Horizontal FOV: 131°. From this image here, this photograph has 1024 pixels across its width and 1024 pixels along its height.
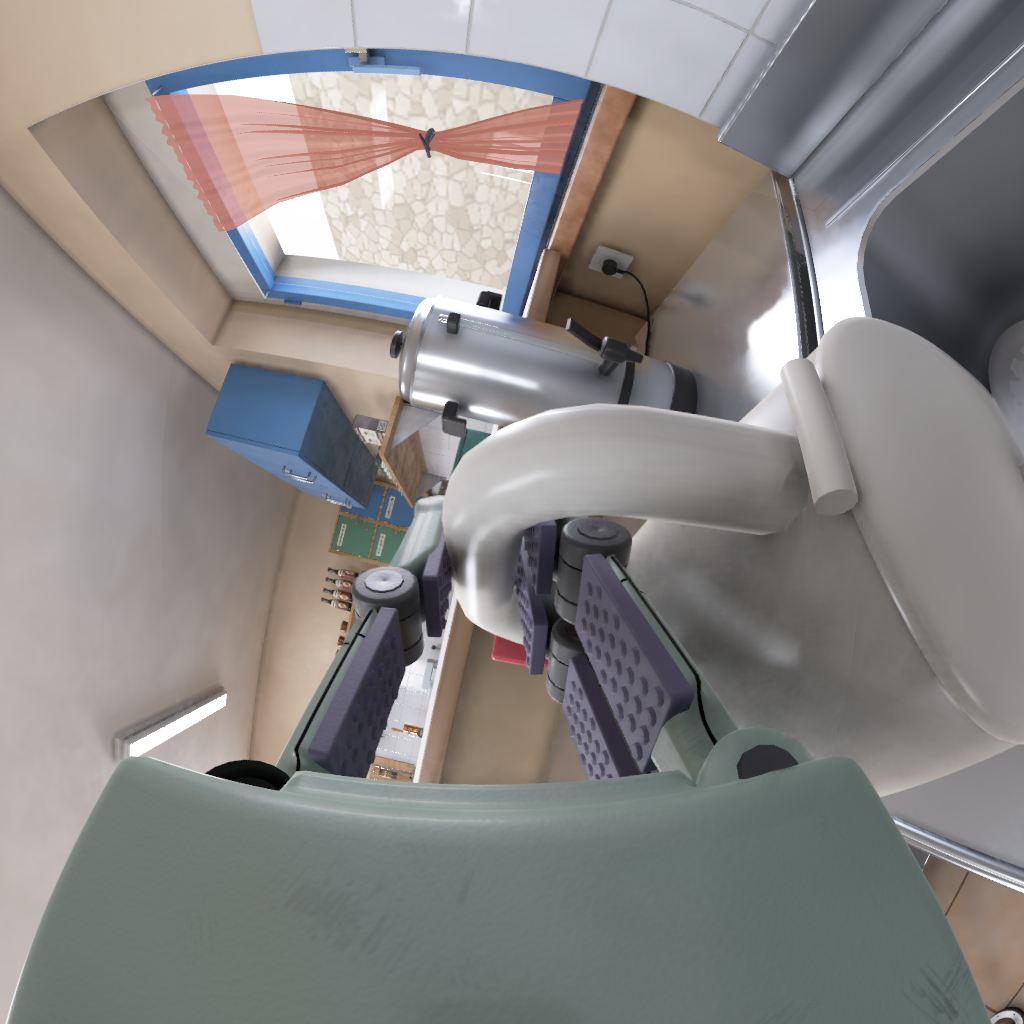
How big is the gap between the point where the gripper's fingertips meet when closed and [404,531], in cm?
332.6

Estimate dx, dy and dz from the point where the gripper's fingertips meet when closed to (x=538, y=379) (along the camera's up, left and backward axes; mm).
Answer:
(191, -43, -460)

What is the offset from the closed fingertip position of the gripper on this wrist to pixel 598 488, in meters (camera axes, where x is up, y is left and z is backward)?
(0.014, -0.021, 0.059)

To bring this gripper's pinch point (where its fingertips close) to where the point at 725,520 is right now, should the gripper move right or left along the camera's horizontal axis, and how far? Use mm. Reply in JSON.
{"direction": "right", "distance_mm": 43}

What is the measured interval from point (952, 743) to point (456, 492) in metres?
0.107

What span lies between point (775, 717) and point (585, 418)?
0.228 feet

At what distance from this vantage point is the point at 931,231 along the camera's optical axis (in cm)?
23.2

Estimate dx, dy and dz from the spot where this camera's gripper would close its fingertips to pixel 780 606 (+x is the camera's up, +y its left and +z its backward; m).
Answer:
(-0.006, -0.055, 0.061)

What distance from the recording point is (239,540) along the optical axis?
8.607ft

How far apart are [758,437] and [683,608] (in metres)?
0.046

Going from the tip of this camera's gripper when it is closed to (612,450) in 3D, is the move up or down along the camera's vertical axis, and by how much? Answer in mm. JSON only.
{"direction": "up", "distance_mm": 20}

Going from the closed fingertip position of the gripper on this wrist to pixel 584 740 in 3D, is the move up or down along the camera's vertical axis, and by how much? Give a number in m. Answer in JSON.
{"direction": "down", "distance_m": 0.037}

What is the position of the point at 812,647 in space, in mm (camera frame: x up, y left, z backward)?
(-23, -52, -62)

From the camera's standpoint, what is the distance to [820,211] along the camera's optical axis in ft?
1.105

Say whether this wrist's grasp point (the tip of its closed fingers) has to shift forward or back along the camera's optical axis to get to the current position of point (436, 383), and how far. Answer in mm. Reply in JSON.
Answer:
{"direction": "forward", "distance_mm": 468}

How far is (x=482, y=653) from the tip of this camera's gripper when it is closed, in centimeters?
84.2

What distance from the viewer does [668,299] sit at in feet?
2.647

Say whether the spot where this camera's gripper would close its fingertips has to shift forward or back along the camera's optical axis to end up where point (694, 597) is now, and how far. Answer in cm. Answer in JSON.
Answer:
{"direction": "back", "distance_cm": 3.6}

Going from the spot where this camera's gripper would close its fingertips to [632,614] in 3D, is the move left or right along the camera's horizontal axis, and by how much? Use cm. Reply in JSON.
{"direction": "right", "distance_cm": 2.6}

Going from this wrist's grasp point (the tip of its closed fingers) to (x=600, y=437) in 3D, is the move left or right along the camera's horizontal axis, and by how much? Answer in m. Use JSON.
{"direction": "right", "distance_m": 0.021}
